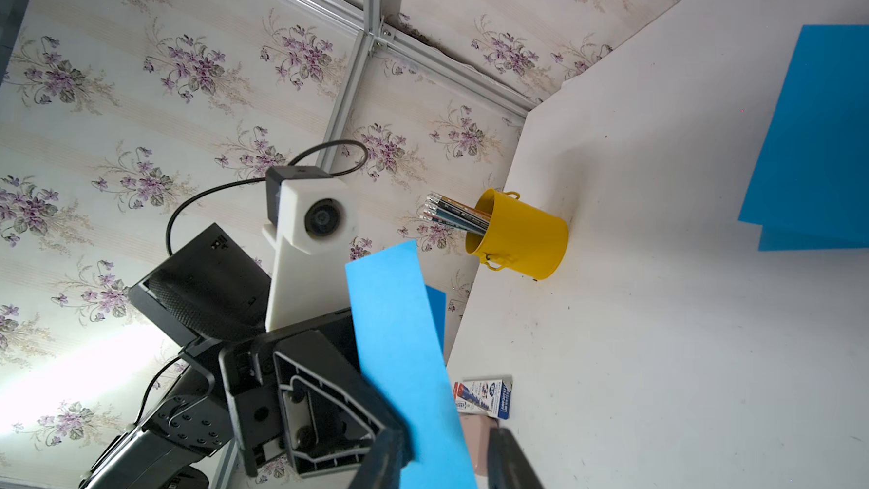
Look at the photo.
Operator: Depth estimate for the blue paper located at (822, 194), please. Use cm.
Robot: Looks like 19.0 cm.
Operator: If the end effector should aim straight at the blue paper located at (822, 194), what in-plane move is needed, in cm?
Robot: The offset is 22.2 cm right and 3.4 cm up.
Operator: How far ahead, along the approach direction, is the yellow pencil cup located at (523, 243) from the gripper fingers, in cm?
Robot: Roughly 33.8 cm.
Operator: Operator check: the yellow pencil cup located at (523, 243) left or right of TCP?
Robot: Easy: right.
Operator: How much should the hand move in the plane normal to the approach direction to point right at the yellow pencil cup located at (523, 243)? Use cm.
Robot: The in-plane displacement from the gripper axis to the yellow pencil cup located at (523, 243) amounts to 11.1 cm right and 9.0 cm down.
